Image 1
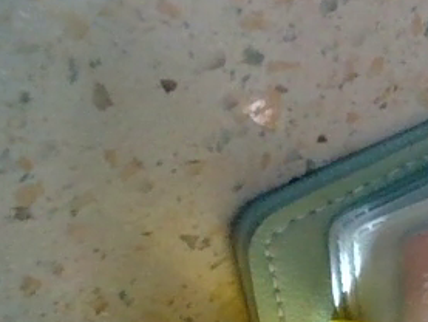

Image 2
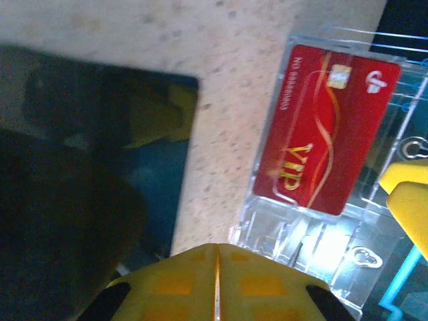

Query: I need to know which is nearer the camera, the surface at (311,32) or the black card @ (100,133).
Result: The black card @ (100,133).
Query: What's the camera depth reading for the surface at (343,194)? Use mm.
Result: 149 millimeters.
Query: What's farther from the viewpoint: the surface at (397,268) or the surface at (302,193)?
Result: The surface at (397,268).
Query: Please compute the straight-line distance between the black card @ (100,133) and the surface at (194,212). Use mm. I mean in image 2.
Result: 63 millimeters.
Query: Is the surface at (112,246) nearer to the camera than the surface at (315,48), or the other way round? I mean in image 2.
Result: The surface at (112,246).
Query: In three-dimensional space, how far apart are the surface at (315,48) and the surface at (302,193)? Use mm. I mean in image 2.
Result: 79 millimeters.
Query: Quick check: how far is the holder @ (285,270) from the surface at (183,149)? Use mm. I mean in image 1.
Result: 22 millimeters.
